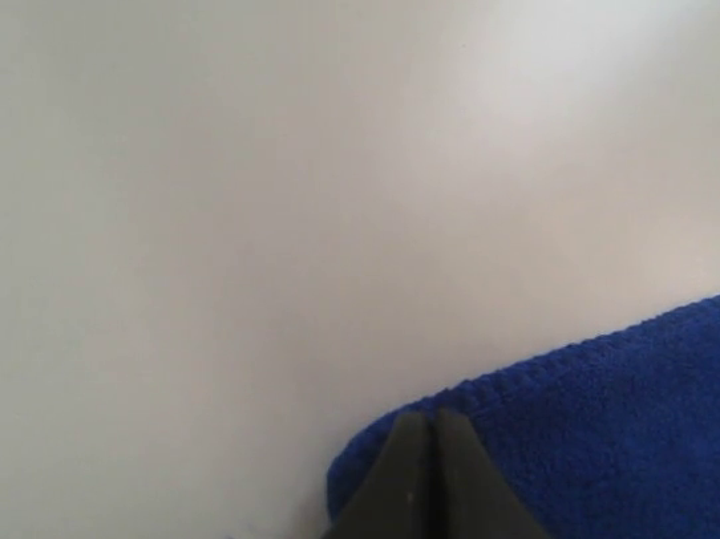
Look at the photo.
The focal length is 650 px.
### Tell me if the blue towel located at (674, 445) is further right than the fingers.
yes

### Along the tool's pointing axis, how far past the tip is the blue towel located at (674, 445)? Use a full sentence.
In the pointing direction, the distance still to close between the jaws and the blue towel located at (674, 445) is 0.016 meters.

